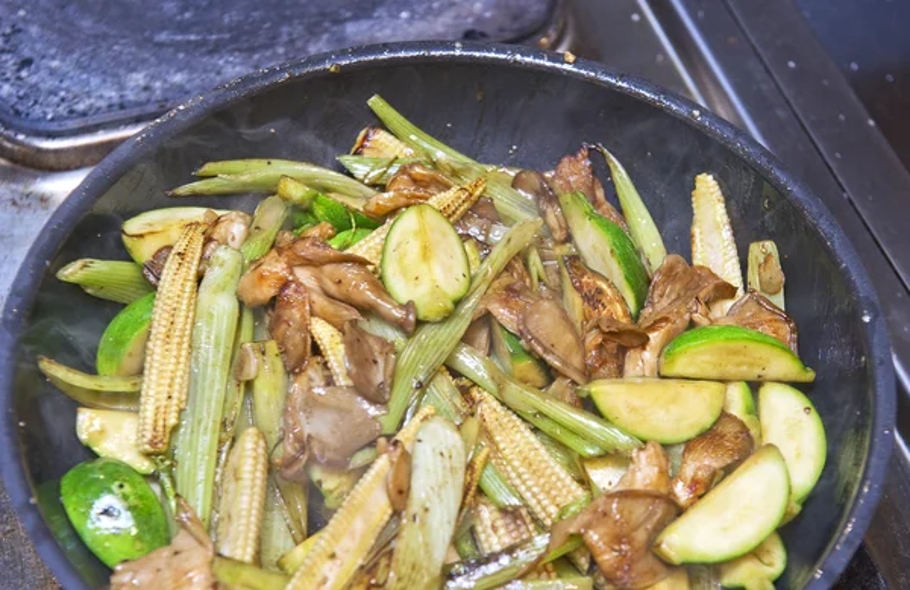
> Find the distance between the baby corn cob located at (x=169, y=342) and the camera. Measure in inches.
16.2 inches
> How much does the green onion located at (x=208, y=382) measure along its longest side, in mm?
86 millimetres
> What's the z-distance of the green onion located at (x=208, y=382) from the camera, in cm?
41.0 centimetres
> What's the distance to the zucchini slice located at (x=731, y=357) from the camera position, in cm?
42.1 centimetres
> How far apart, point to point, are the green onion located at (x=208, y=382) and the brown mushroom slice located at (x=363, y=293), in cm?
5.6 centimetres
